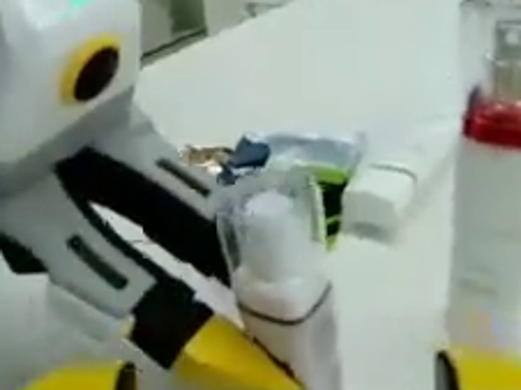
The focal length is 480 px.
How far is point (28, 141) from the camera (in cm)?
14.1
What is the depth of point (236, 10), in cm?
293.6
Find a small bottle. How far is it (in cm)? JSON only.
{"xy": [273, 229], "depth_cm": 13.7}
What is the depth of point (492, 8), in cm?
15.0
